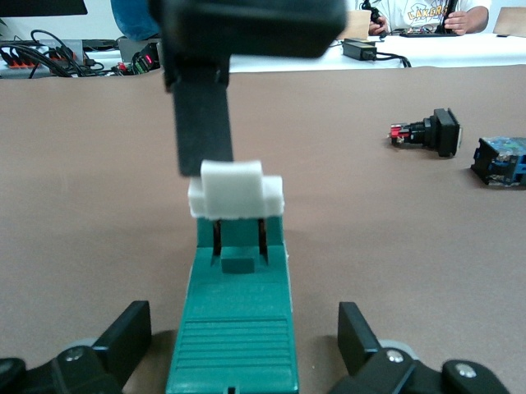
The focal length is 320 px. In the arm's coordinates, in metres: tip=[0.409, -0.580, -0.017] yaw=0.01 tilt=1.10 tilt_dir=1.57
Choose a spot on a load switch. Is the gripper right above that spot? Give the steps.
Load switch: at (443, 132)
Spot straight below the gripper: (245, 320)
Offset right in the picture: about 0.178 m
Offset up in the picture: about 0.174 m
Picture right, in the arm's axes = (cos(yaw), sin(yaw)) = (cos(0.01), sin(0.01)) = (1.000, 0.010)
Picture up, in the arm's axes = (-sin(yaw), cos(yaw)) = (-0.010, 1.000)
Move = offset right * picture right + offset up * picture up = 0.178 * (1.000, 0.010) + 0.174 * (-0.010, 1.000) = (0.176, 0.176) m
Goal = tip + move = (0.409, -0.580) + (0.176, 0.176) = (0.585, -0.404) m
Distance to move = sqrt(0.176^2 + 0.176^2) = 0.249 m
Lined up (within 0.02 m)? 0.249 >= 0.02, so no
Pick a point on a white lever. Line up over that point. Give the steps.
White lever: at (234, 190)
Spot straight below the gripper: (245, 320)
Offset right in the picture: about -0.002 m
Offset up in the picture: about 0.007 m
Picture right, in the arm's axes = (cos(yaw), sin(yaw)) = (cos(0.01), sin(0.01)) = (1.000, 0.010)
Picture up, in the arm's axes = (-sin(yaw), cos(yaw)) = (-0.010, 1.000)
Move = offset right * picture right + offset up * picture up = -0.002 * (1.000, 0.010) + 0.007 * (-0.010, 1.000) = (-0.002, 0.007) m
Goal = tip + move = (0.409, -0.580) + (-0.002, 0.007) = (0.407, -0.573) m
Distance to move = sqrt((-0.002)^2 + 0.007^2) = 0.007 m
Lined up before moving (within 0.02 m)? 0.007 < 0.02, so yes
